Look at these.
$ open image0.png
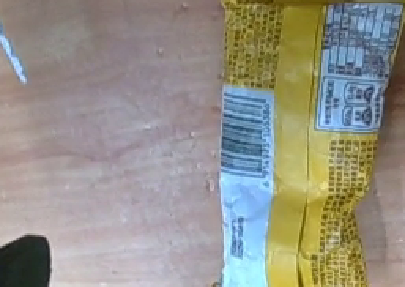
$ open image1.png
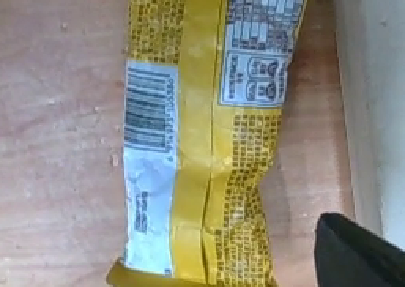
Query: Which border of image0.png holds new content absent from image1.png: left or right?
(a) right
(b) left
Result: (b)
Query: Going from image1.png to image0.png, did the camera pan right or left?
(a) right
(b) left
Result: (b)
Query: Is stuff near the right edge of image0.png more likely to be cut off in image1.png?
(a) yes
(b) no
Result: (b)
